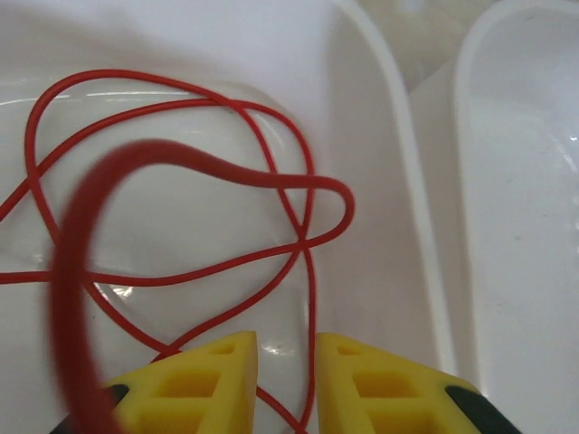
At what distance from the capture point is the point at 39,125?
0.412 ft

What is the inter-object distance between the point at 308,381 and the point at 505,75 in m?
0.169

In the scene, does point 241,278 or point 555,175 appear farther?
point 555,175

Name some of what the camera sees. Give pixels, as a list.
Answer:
- red cable [302, 239]

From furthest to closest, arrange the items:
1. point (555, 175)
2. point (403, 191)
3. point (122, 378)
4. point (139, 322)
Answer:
point (555, 175)
point (139, 322)
point (403, 191)
point (122, 378)

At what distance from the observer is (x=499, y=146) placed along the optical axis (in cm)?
19.8

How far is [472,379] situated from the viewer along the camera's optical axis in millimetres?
102

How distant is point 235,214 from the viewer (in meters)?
0.147

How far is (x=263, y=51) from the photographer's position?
124 millimetres

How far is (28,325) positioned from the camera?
0.119 metres

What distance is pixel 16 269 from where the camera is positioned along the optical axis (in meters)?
0.120

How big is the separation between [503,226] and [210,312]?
6.35 inches

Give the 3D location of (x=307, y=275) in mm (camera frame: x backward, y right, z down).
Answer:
(-153, 10, 24)

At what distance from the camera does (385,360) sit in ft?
0.244

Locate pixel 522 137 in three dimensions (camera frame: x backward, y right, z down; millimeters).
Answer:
(-203, 138, -47)

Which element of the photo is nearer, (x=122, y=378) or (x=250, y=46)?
(x=122, y=378)

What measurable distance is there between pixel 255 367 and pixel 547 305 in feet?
0.613

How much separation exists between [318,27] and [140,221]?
0.303 ft
